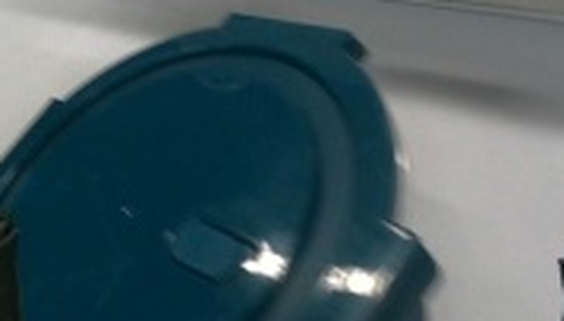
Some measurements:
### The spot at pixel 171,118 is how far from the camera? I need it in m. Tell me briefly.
The depth of the spot at pixel 171,118 is 0.207 m.

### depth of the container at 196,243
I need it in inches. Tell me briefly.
The range from the camera to the container at 196,243 is 6.7 in.

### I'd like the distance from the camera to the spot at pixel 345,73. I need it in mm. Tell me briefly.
The camera sees the spot at pixel 345,73 at a depth of 189 mm.

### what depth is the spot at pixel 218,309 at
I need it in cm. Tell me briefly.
The spot at pixel 218,309 lies at roughly 15.6 cm from the camera.

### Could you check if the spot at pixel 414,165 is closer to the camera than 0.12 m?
No.

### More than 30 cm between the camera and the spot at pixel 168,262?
No.

